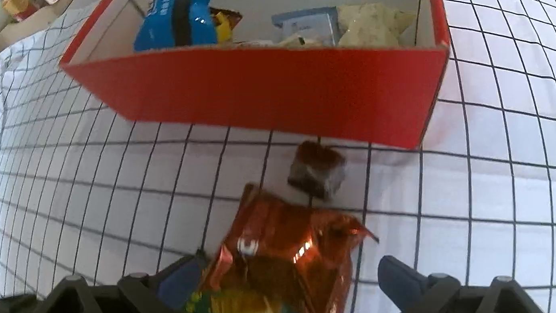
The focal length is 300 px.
Between the blue packet at pixel (185, 13) and the foil packet at pixel (293, 257), which has the smaller pixel column number, counting from the image's left edge: the foil packet at pixel (293, 257) or the blue packet at pixel (185, 13)? The blue packet
Which side edge of the image does the pale packet at pixel (373, 25) fail to be nearer to than the blue packet at pixel (185, 13), right or left? Left
Moving the pale packet at pixel (373, 25) which way, left or right, would make it less off-centre in the picture? Left
Trimming the image upward from its lower edge, which of the foil packet at pixel (293, 257) or the pale packet at pixel (373, 25) is the last to be trimmed off? The pale packet
If pixels are streamed from the bottom row upward, does the pale packet at pixel (373, 25) arrive after the dark snack? Yes
